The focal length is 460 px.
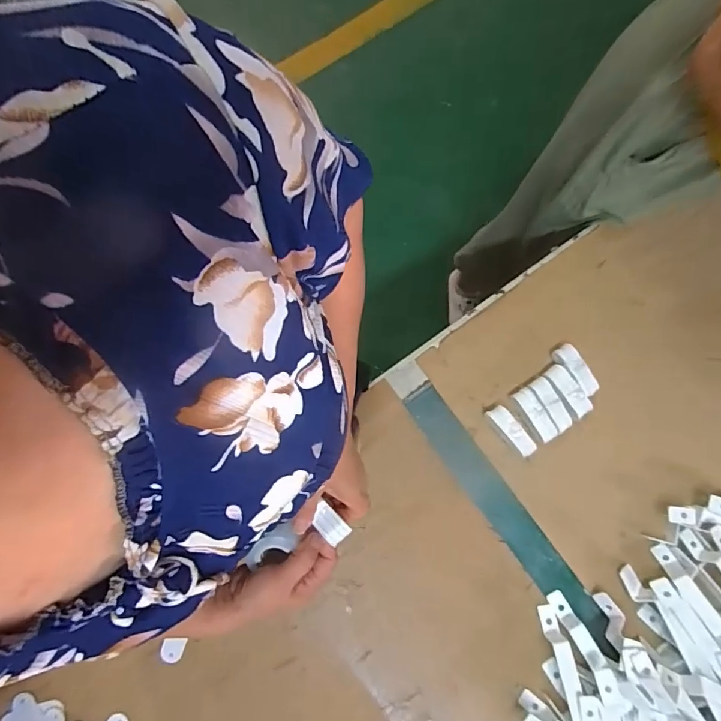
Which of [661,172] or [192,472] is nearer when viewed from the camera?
[192,472]

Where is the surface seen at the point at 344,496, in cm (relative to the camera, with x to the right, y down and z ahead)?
(-1.5, 13.1, 44.2)

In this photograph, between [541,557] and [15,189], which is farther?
[541,557]

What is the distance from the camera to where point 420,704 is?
0.581 m

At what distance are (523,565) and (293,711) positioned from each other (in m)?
0.350

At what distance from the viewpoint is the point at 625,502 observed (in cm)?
65.3

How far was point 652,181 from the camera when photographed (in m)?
0.577

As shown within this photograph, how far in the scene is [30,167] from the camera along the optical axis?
132mm

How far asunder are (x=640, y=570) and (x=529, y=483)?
17.2cm

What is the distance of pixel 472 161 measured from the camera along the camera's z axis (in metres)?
1.575

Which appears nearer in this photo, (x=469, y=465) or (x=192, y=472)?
(x=192, y=472)

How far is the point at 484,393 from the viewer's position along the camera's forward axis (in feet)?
2.136

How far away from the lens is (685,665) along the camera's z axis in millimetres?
560

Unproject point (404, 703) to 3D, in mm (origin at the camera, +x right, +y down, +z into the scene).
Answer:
(56, 436, 582)

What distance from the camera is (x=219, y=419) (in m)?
0.205

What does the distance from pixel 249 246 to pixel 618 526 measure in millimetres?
672

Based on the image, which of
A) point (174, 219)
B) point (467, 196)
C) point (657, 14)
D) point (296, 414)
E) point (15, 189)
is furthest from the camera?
point (467, 196)

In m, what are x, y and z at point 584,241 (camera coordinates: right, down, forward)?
(0.332, -0.177, 0.680)

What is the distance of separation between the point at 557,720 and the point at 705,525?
319 mm

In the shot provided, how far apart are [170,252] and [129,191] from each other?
23 mm

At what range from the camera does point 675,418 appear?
67.2 cm

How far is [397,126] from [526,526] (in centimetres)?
154.7

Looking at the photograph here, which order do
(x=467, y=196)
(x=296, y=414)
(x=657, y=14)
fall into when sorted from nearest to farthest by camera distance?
(x=296, y=414) → (x=657, y=14) → (x=467, y=196)
